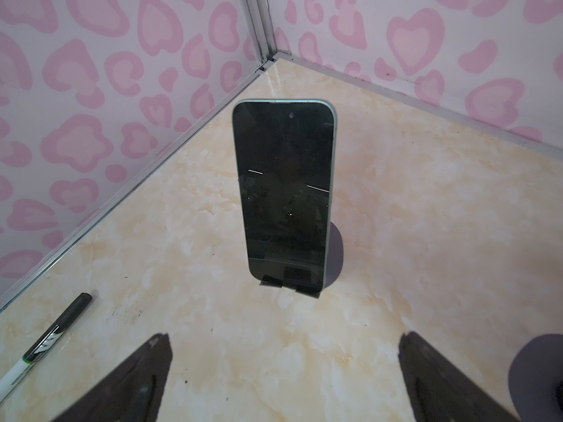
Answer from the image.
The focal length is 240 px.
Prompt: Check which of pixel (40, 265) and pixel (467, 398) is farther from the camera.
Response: pixel (40, 265)

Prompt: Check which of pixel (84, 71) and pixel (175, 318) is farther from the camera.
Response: pixel (84, 71)

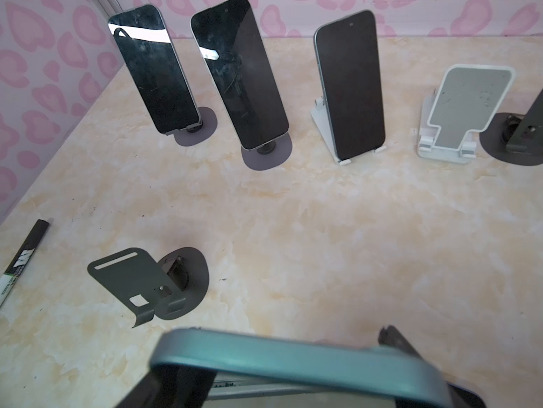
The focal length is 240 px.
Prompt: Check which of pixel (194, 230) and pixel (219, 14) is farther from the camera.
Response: pixel (194, 230)

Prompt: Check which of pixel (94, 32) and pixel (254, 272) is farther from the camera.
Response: pixel (94, 32)

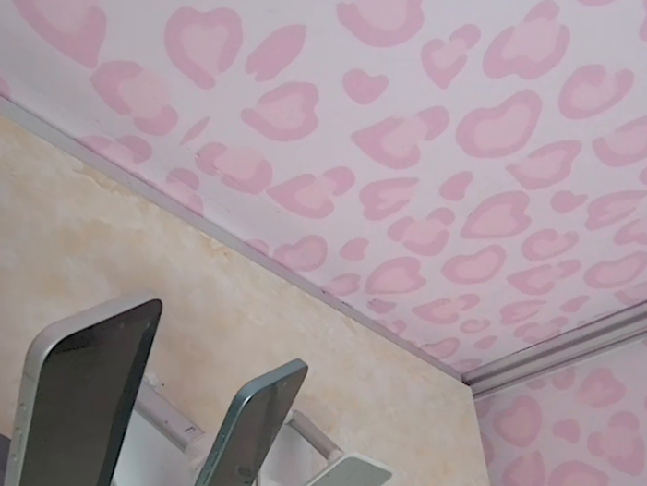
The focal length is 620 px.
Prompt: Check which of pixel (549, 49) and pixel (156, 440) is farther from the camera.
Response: pixel (549, 49)

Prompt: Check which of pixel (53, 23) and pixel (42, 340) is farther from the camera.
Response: pixel (53, 23)

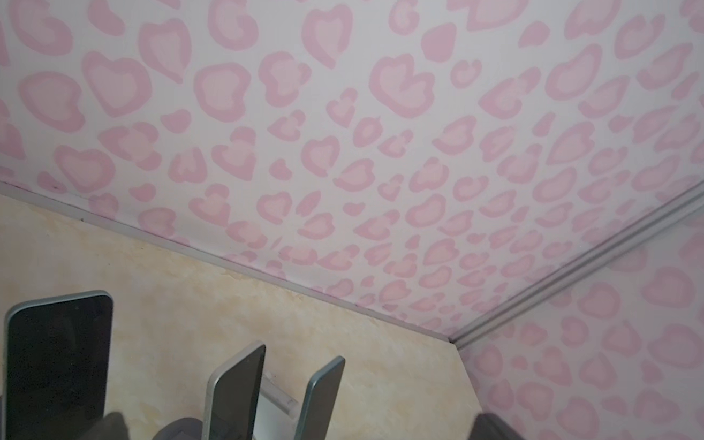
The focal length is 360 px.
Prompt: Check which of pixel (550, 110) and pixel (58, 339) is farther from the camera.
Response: pixel (550, 110)

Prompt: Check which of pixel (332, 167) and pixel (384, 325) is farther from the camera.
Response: pixel (384, 325)

